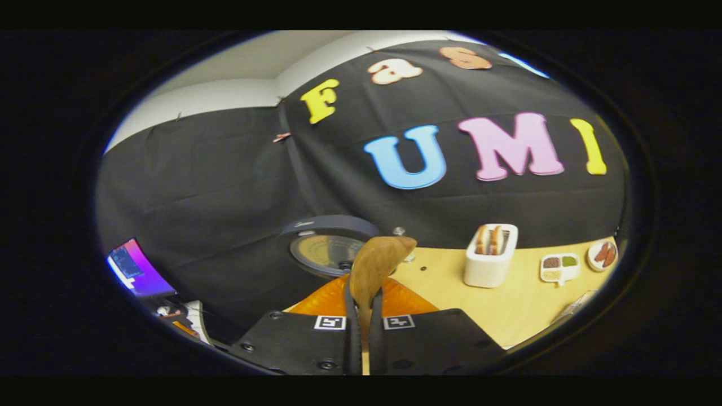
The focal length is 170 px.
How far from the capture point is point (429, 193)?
646mm

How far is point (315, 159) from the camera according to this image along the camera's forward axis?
0.805m

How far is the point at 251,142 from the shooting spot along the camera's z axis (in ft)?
2.581

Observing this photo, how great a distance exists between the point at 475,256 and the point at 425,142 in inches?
18.96

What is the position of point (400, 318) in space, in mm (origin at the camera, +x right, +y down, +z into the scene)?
(20, 58, 69)

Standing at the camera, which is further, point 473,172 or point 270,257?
point 270,257

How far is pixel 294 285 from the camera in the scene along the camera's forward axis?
3.008 feet

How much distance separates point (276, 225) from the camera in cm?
93.9

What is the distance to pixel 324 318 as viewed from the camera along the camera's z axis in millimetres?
70

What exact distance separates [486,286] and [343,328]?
485 mm

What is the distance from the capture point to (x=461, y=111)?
39.3 centimetres

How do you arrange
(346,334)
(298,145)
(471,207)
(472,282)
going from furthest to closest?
(298,145)
(471,207)
(472,282)
(346,334)

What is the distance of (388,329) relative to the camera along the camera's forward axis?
2.38 inches

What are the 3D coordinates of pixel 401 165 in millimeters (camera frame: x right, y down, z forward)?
(166, -237, 659)

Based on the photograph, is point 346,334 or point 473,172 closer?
point 346,334

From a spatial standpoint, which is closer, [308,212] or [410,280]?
[410,280]

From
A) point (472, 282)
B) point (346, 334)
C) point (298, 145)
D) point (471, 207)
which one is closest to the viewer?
point (346, 334)

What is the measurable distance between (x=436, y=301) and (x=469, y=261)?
17.4 cm

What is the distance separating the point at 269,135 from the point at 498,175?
3.820 feet

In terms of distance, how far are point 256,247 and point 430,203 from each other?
3.084 feet

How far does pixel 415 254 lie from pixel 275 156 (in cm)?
95.0

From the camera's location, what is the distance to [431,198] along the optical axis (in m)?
0.649

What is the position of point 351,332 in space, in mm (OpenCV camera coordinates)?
(-5, 66, 65)
